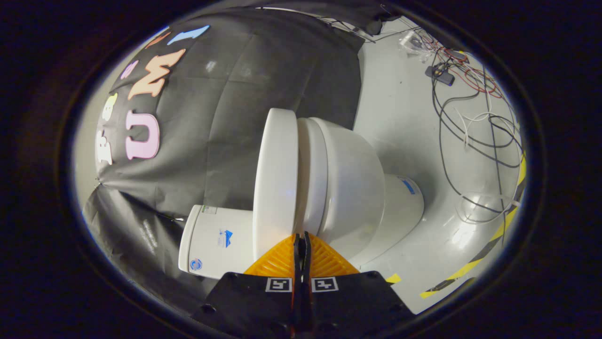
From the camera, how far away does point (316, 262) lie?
0.092m

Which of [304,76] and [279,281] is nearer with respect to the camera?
[279,281]

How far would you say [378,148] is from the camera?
0.550 metres

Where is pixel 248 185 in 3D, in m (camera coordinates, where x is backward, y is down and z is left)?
(-0.726, 0.054, 0.280)

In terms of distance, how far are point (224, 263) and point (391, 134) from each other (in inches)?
28.94

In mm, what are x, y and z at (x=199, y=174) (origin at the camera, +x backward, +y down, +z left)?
(-635, -4, 521)

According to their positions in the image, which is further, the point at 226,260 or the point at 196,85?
the point at 196,85

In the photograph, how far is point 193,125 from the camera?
521mm

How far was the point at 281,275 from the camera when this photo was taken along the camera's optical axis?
0.078 meters

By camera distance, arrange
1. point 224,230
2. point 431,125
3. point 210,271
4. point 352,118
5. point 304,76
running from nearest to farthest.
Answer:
point 210,271
point 431,125
point 224,230
point 304,76
point 352,118

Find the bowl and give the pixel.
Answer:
(352, 188)

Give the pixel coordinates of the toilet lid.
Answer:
(275, 179)

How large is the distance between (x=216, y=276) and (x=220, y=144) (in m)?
0.592

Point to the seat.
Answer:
[312,173]

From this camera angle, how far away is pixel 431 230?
0.276 metres

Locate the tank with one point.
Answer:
[214,242]

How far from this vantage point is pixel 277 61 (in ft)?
1.586

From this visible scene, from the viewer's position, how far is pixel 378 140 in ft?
1.802

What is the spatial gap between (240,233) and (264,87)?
0.645 metres

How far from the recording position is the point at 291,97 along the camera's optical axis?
23.02 inches

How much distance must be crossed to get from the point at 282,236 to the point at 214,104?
2.186 feet
